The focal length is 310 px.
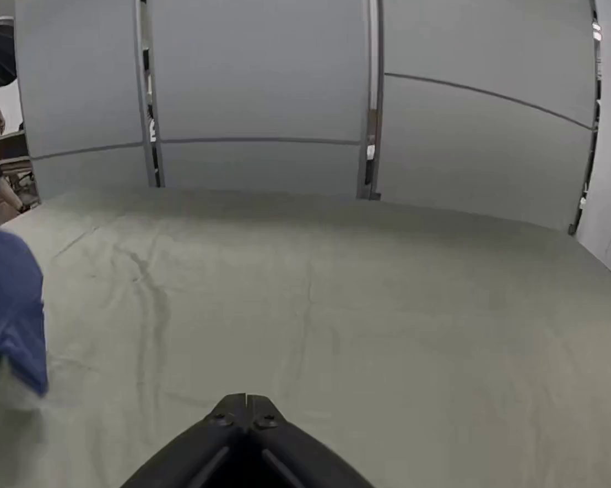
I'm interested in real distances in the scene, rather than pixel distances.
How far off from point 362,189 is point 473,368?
1.108m

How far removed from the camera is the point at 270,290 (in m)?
0.513

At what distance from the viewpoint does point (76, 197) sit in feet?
3.185

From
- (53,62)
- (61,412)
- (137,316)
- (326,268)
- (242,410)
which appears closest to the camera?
(242,410)

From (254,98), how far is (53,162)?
4.243 feet

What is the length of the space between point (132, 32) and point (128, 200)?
925mm

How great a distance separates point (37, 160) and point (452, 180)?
2328mm

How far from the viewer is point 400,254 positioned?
66.1 centimetres

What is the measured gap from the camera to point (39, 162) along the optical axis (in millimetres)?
1423

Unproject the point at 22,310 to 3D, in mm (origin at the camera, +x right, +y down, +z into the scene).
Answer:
(-283, 64, 222)

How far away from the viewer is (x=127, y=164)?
141.0 centimetres

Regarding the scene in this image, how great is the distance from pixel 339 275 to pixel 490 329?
28.1cm

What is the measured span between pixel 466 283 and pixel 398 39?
41.52 inches

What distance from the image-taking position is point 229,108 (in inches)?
50.83

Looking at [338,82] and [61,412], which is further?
[338,82]

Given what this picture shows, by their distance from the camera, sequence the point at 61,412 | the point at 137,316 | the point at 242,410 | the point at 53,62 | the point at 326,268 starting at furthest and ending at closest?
the point at 53,62 > the point at 326,268 > the point at 137,316 > the point at 61,412 > the point at 242,410

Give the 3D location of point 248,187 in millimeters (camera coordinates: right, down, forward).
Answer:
(-263, -266, 1442)

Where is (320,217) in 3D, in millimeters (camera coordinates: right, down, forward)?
(40, -71, 831)

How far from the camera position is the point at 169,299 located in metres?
0.465

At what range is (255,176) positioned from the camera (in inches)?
55.79

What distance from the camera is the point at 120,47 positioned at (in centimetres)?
114.8

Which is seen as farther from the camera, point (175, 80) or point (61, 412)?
point (175, 80)
